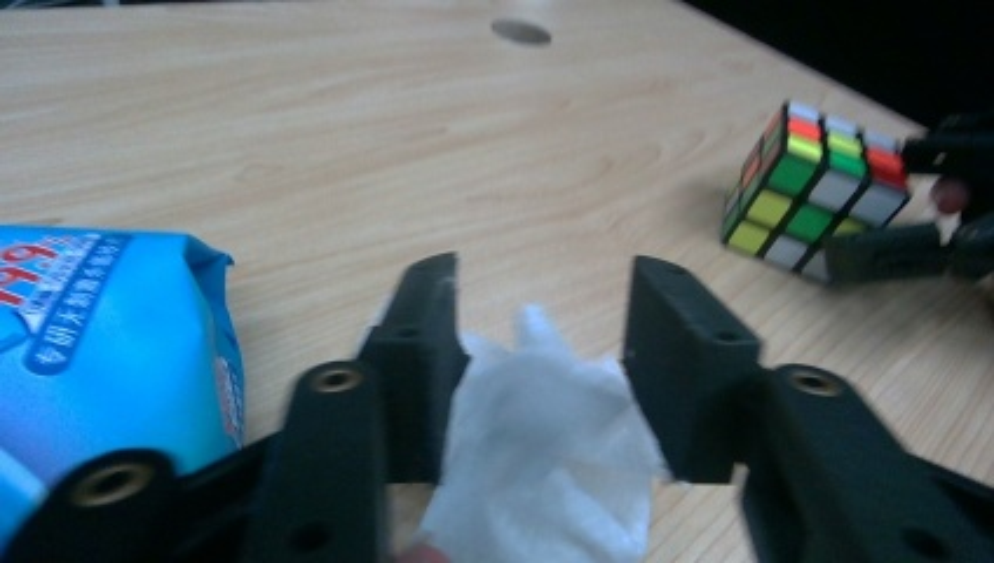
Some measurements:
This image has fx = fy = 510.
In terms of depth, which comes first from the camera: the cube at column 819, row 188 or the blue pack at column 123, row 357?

the blue pack

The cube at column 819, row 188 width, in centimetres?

6.9 cm

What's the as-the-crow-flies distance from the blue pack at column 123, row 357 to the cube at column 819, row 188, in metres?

0.253 m

